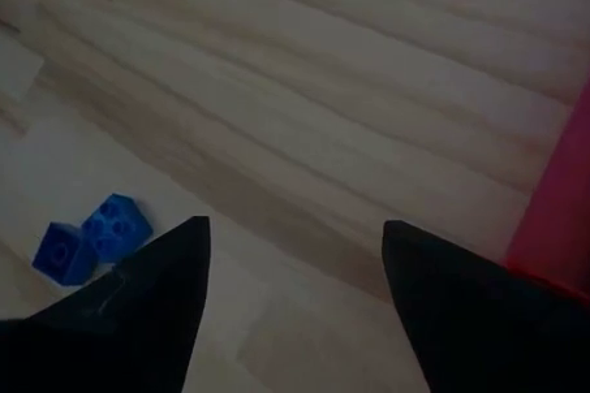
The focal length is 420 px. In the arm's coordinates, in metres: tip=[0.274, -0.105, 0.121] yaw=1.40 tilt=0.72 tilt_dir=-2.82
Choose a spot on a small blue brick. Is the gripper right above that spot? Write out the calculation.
Small blue brick: pixel (65, 260)
Where the gripper would land: (374, 253)
Error right in the picture ~ -0.189 m
Error up in the picture ~ -0.004 m
Picture right, in the arm's axes = (cos(yaw), sin(yaw)) = (cos(1.40), sin(1.40)) = (0.170, 0.985)
Picture up, in the arm's axes = (-sin(yaw), cos(yaw)) = (-0.985, 0.170)
Move = error right * picture right + error up * picture up = -0.189 * (0.170, 0.985) + (-0.004) * (-0.985, 0.170) = (-0.028, -0.187) m
Goal = tip + move = (0.274, -0.105) + (-0.028, -0.187) = (0.246, -0.292) m
Distance to move = sqrt((-0.028)**2 + (-0.187)**2) = 0.189 m
Lined up (within 0.02 m)? 0.189 >= 0.02, so no
